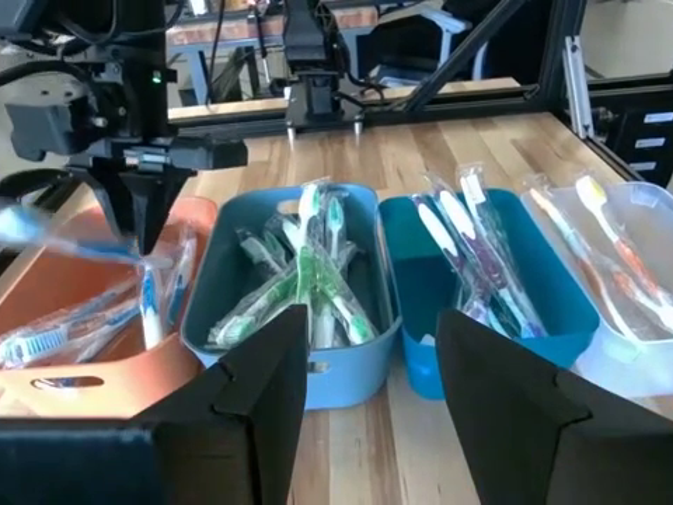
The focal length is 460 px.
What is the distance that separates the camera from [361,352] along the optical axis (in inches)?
11.16

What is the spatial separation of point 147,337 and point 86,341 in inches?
1.70

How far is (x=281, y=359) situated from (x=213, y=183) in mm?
607

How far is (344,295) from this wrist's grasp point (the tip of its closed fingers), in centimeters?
24.0

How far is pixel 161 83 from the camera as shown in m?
0.328

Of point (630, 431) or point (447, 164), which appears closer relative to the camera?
point (630, 431)

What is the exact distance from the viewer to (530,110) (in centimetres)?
74.6

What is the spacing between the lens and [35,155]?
0.295 m

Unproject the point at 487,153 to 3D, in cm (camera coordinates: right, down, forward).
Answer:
(21.3, -14.0, 64.6)

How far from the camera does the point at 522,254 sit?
1.291 ft

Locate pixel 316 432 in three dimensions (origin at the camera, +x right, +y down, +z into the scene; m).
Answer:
(-0.015, 0.129, 0.323)

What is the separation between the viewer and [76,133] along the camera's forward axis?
0.283 metres

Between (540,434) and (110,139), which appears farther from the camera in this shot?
(110,139)

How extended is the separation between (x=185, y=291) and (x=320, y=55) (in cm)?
41.3

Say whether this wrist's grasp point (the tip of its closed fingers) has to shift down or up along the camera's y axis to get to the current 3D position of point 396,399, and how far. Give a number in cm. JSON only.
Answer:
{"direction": "down", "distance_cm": 8.9}

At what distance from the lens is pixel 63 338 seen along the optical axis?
315 mm

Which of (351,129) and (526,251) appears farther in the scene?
(351,129)

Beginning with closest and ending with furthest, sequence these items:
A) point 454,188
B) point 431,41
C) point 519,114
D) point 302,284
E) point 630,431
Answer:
point 630,431 → point 302,284 → point 454,188 → point 519,114 → point 431,41

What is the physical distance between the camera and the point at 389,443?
311 mm

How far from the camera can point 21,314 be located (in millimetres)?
349

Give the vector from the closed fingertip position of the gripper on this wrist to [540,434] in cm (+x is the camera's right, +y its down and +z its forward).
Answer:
(1.9, 0.5, -4.7)

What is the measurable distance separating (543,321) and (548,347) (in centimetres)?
5.8

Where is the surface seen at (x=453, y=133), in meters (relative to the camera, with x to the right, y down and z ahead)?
(0.182, -0.184, 0.710)

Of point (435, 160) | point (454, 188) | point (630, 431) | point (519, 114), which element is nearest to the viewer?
point (630, 431)

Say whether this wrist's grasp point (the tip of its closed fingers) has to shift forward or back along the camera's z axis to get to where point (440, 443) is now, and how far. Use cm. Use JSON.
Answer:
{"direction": "forward", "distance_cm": 19.9}

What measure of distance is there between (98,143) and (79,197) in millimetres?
401

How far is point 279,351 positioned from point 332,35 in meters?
0.672
